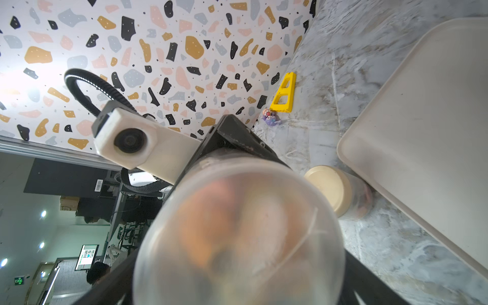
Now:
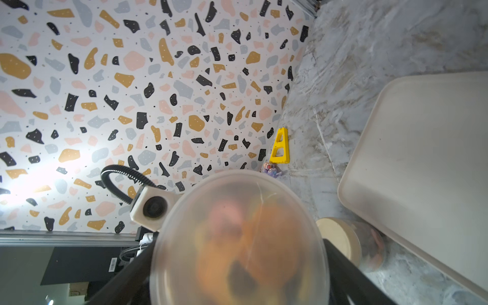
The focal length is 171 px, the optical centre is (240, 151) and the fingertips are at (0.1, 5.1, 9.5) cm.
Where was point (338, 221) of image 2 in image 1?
[336, 169]
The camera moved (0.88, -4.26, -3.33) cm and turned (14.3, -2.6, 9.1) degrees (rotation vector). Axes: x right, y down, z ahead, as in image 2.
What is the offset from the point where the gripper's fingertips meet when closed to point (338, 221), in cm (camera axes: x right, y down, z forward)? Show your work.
Match in image 1: (336, 169)
Lens distortion: small, but non-square pixels can throw off triangulation
Estimated depth ≈ 29.3 cm
Right of the camera ≈ 16.9 cm
Down from the camera ≈ 11.2 cm
Offset = (right, down, depth) − fingertips = (16.9, 11.2, 29.3) − (0.1, 5.1, 9.5) = (16.8, 6.1, 19.8) cm
Between the fingers? no
